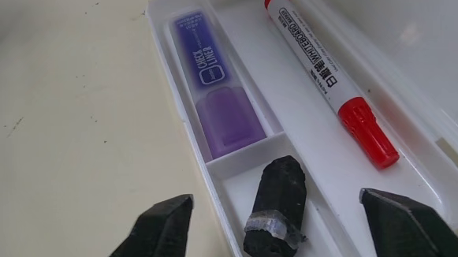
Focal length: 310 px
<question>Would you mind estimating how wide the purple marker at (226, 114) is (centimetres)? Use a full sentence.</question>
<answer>The purple marker at (226, 114) is approximately 2.3 centimetres in width.</answer>
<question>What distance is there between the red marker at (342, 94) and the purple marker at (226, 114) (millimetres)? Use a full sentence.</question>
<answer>From the red marker at (342, 94) to the purple marker at (226, 114) it is 54 millimetres.</answer>
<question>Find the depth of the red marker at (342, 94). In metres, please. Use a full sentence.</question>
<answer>The camera sees the red marker at (342, 94) at a depth of 0.143 metres.</answer>
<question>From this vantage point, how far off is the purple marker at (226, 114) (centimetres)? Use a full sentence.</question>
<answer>Relative to the camera, the purple marker at (226, 114) sits at a depth of 14.3 centimetres.</answer>
